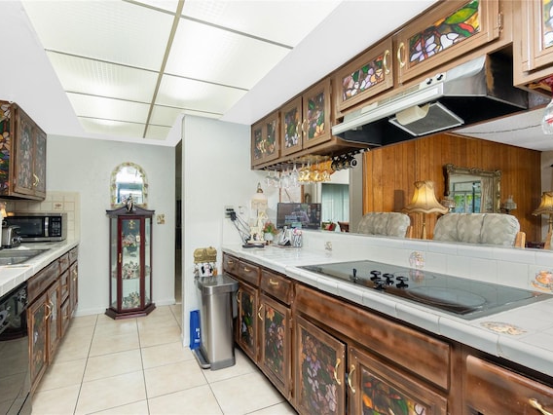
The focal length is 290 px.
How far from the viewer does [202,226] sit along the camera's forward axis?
2976 millimetres

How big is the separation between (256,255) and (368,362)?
124cm

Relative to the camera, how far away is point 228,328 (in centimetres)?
242

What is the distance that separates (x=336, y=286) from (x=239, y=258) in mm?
1385

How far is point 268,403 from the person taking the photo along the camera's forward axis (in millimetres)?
1964

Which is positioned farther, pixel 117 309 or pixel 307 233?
pixel 117 309

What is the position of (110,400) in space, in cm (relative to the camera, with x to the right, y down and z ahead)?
(-114, 133, 196)

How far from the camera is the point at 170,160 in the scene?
13.5 feet

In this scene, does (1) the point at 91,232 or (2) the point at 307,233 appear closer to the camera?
(2) the point at 307,233

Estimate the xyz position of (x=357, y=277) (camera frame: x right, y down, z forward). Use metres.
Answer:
(0.42, 0.36, 1.52)

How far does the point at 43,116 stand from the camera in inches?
111

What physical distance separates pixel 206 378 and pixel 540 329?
2.16 meters

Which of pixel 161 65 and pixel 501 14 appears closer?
pixel 501 14

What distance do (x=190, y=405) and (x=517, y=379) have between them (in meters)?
1.89

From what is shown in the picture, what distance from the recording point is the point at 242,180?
3183mm

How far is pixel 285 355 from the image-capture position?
6.10ft

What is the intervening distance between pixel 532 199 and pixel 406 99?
1474mm

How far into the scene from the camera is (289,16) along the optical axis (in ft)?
4.73

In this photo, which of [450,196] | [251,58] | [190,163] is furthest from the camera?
[190,163]

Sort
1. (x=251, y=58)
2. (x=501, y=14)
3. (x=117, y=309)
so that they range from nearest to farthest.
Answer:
1. (x=501, y=14)
2. (x=251, y=58)
3. (x=117, y=309)

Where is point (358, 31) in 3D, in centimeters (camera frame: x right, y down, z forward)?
(42, -91, 152)

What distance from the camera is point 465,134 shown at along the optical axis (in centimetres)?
218

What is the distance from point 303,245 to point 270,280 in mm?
791
